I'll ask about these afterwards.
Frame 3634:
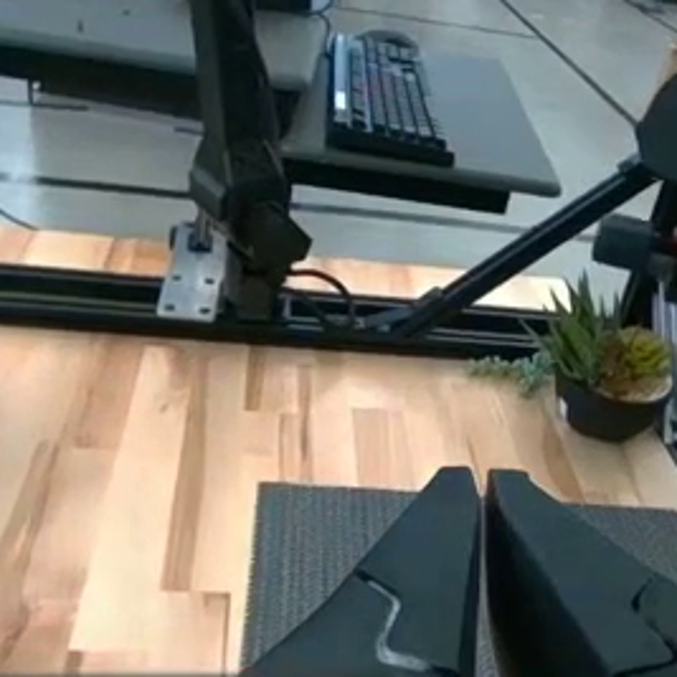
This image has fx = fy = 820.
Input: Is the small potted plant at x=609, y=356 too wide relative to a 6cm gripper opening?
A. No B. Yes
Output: B
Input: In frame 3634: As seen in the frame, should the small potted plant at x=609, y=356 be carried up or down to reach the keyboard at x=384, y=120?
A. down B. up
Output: B
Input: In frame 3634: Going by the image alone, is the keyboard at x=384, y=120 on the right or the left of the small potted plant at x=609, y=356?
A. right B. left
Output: B
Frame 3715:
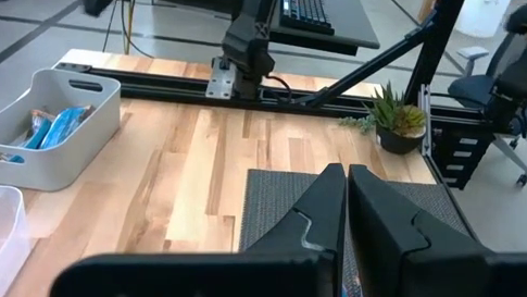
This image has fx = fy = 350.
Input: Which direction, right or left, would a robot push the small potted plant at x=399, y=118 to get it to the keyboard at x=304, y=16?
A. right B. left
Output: B
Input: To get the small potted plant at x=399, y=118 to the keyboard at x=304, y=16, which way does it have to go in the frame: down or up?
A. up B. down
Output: A
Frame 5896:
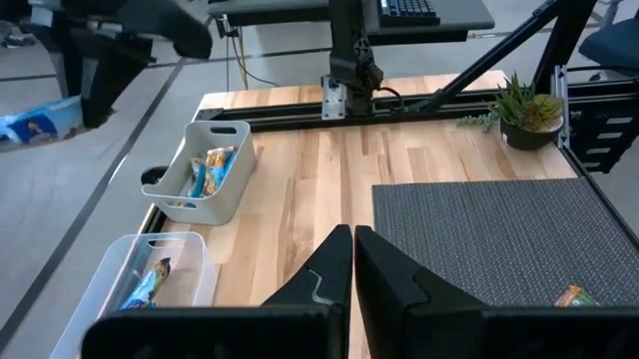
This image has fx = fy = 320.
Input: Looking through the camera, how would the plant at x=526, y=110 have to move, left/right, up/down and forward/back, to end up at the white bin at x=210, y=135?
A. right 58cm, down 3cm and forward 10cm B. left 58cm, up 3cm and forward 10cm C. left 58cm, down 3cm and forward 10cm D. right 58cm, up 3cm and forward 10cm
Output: C
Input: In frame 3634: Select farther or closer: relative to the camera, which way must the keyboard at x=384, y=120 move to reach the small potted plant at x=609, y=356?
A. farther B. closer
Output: B
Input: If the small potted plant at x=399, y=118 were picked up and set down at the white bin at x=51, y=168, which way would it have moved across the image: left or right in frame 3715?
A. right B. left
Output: B
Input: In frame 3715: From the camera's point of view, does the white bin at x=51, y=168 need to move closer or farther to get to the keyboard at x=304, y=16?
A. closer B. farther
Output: B
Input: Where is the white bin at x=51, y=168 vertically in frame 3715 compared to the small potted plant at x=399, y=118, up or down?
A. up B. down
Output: B
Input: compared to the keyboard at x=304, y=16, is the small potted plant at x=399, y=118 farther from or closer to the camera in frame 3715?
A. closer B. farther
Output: A
